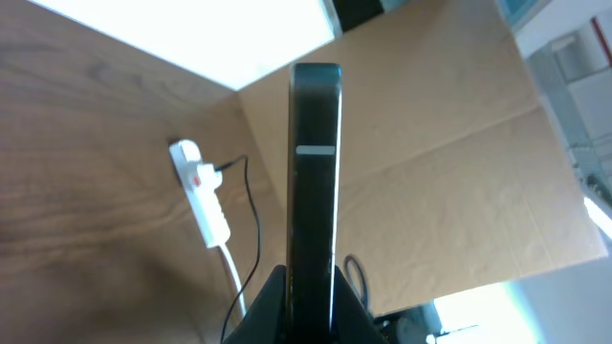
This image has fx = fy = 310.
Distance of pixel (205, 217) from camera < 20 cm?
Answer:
no
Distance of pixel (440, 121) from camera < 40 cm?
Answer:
no
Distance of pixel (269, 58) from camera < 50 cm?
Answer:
no
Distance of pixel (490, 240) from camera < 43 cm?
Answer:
no
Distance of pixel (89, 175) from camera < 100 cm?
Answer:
yes
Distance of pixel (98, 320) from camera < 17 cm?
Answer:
no
